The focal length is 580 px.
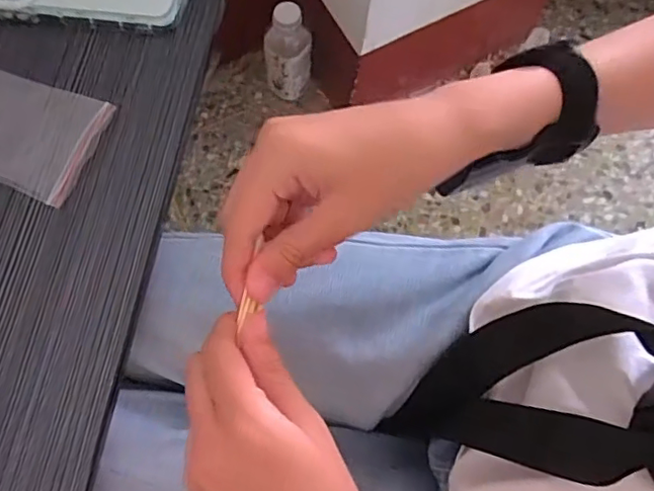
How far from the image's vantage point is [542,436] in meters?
0.306

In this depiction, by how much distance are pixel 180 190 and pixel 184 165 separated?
0.043 metres

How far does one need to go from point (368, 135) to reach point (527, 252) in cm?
21.7

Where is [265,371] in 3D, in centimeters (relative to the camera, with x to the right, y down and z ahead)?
(-2.6, 5.3, 24.5)

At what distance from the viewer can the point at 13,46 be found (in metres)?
0.388

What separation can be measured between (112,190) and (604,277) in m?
0.312

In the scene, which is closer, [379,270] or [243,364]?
[243,364]

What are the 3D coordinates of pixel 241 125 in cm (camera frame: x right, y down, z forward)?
(-14.1, -19.7, 92.7)

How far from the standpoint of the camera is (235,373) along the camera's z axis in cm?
23.5

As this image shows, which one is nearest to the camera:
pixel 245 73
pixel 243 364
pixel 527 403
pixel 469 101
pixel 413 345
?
pixel 243 364

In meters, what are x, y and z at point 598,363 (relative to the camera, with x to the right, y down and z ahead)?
(0.148, 0.065, 0.332)

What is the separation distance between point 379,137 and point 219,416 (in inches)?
5.25

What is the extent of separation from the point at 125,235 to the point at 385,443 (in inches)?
9.03

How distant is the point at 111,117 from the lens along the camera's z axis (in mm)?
363

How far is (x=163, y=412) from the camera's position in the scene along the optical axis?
364mm

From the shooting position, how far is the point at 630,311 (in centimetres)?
35.5

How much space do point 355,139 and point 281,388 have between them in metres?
0.110

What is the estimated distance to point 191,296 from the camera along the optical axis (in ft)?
1.201

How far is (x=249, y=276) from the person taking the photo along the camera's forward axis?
10.13 inches

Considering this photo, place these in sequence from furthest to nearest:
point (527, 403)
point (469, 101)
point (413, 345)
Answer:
point (413, 345)
point (527, 403)
point (469, 101)

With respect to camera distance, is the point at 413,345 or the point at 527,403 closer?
the point at 527,403

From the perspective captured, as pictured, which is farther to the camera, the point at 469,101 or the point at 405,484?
the point at 405,484

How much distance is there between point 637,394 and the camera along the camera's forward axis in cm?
32.0
